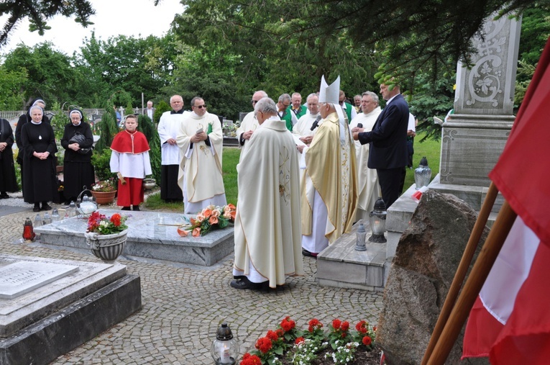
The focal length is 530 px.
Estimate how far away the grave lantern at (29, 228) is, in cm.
789.5
